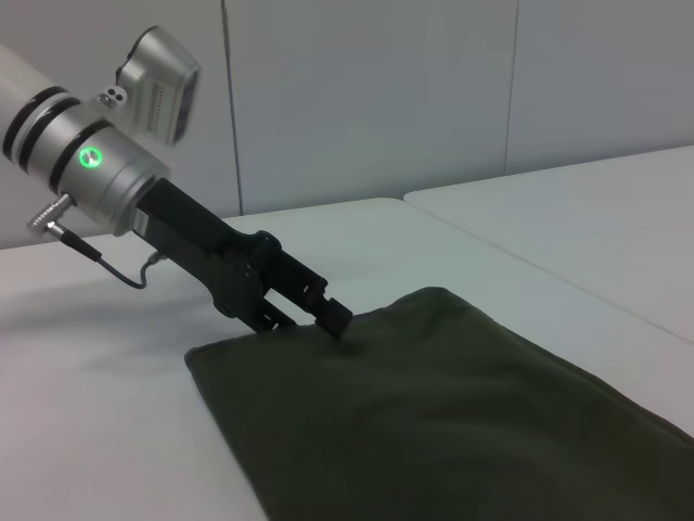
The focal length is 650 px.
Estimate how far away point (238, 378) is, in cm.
42.4
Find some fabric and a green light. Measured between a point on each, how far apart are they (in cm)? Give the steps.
Fabric: pixel (432, 415), depth ≈ 38.8 cm
Green light: pixel (90, 156), depth ≈ 43.1 cm
Difference in the image plane ≈ 26.9 cm
Depth difference = 43.1 - 38.8 = 4.3 cm
Straight-line distance = √(difference in the image plane² + depth difference²) = √(26.9² + 4.3²) = 27.2 cm
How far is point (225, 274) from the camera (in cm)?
44.9
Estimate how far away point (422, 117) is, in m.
0.86
